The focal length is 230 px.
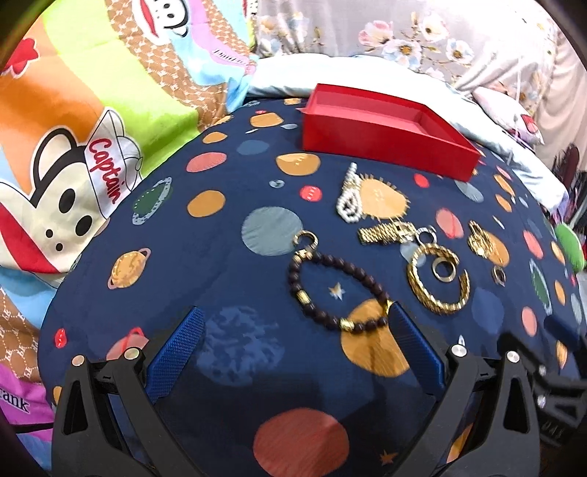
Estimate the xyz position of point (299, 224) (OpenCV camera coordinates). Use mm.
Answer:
(5, -11, 179)

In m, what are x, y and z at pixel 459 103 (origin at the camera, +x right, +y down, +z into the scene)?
(0.782, -0.638, 0.703)

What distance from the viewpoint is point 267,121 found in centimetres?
33.3

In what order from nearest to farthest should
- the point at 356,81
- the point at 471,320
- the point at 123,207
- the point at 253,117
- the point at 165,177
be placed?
the point at 471,320, the point at 123,207, the point at 165,177, the point at 253,117, the point at 356,81

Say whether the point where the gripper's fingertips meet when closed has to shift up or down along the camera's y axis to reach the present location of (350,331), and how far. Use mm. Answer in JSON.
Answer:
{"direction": "down", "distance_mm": 21}

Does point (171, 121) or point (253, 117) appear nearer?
point (171, 121)

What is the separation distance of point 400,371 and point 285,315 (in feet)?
0.26

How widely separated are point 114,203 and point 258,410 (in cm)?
26.4

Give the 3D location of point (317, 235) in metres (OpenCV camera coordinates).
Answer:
(0.018, -0.002, 0.172)

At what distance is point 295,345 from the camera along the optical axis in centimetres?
11.7

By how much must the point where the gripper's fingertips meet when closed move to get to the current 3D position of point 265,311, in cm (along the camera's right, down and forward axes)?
(-1.7, 1.0, 0.1)

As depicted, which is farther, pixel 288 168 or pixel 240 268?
pixel 288 168

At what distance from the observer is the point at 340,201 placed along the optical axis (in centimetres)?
19.1

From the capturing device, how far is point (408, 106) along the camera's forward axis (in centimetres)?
37.3

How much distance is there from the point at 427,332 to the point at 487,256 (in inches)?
6.40

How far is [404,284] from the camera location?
0.14 m

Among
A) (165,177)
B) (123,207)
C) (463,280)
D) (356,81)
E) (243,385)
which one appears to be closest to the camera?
(243,385)

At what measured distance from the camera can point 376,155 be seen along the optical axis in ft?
0.81

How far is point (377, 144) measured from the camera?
236mm

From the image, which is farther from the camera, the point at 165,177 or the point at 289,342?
the point at 165,177

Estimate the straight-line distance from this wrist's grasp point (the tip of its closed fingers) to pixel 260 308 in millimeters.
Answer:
22

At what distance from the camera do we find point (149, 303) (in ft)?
0.41

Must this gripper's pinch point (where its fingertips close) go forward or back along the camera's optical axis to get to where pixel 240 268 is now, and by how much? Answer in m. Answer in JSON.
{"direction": "forward", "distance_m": 0.020}

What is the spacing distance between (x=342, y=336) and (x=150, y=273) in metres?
0.14

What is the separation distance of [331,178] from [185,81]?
36.5 cm

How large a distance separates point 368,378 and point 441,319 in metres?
0.07

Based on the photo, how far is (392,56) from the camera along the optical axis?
2.708ft
